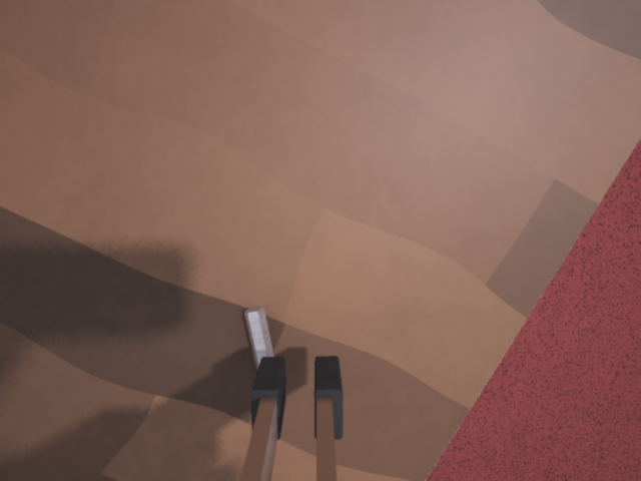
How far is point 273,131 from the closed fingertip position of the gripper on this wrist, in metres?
0.09

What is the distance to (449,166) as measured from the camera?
0.426ft

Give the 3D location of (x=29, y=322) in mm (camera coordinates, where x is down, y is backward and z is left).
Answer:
(31, -136, 111)

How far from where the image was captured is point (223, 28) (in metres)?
0.12

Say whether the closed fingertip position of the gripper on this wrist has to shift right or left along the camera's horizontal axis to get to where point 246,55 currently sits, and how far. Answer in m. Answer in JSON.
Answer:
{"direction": "left", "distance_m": 0.018}

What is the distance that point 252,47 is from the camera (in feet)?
0.39

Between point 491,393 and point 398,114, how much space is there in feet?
3.04

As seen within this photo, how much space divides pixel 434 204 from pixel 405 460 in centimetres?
11.0

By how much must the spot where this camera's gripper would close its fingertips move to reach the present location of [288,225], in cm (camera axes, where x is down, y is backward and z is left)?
(-5.3, -1.0, 0.5)

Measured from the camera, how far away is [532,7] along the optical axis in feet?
0.40

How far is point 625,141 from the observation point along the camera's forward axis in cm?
13.0

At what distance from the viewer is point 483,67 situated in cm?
12.4

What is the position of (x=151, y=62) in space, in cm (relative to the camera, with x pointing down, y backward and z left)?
(-6.0, -12.0, 5.7)

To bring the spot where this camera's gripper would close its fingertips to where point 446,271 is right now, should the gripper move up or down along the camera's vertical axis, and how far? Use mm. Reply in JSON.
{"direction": "up", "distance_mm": 35}

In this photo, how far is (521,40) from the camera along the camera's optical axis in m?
0.12

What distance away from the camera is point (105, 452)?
0.15m

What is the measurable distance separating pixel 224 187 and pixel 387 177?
59mm

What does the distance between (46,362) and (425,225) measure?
0.513ft

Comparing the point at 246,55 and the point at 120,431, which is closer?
the point at 246,55

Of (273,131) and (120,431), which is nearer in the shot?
(273,131)

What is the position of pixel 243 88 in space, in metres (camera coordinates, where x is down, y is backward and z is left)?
(-0.052, -0.123, 0.026)

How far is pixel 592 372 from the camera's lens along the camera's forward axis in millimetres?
857

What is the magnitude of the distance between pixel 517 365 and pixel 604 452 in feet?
1.16

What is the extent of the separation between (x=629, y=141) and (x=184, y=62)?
0.16m
